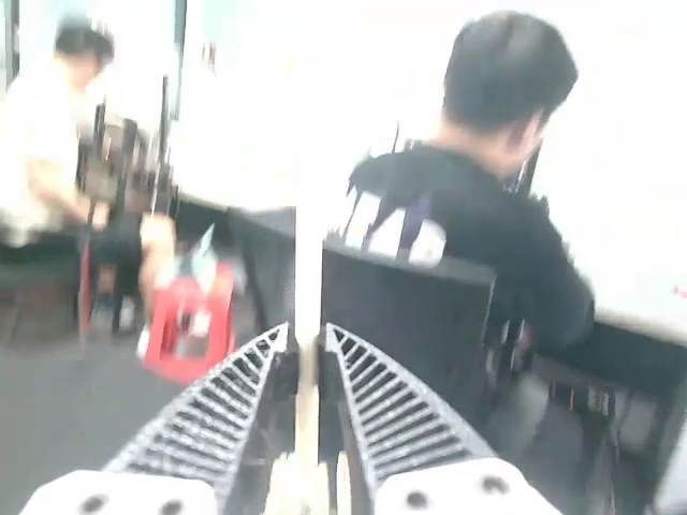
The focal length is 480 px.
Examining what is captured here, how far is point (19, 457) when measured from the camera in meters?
0.458

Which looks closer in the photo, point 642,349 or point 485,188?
point 485,188

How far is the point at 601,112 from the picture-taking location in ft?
5.257

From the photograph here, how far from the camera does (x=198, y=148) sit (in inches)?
91.87

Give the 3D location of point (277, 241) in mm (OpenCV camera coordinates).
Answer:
(-111, -23, 702)

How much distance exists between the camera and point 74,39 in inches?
59.89

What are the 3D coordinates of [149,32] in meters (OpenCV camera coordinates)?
(-0.932, -1.030, 2.220)

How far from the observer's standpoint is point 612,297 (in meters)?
1.548

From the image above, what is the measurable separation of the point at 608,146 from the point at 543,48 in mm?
1116

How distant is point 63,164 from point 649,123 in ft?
6.235

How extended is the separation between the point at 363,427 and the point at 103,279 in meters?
1.923

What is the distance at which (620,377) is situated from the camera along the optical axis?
1.359 m

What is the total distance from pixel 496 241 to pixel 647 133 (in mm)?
1173

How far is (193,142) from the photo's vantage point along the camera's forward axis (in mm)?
2339

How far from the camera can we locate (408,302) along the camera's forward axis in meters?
0.636

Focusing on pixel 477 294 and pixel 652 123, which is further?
pixel 652 123

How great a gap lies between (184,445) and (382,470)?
35mm

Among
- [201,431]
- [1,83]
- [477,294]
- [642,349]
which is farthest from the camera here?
[1,83]

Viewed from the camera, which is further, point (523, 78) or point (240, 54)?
point (240, 54)

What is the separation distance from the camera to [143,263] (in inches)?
70.56

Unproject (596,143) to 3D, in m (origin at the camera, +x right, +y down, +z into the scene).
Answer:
(0.807, -0.382, 1.617)

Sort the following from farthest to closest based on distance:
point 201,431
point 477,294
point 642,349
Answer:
point 642,349, point 477,294, point 201,431

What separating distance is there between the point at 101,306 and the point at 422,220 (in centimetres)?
154.2
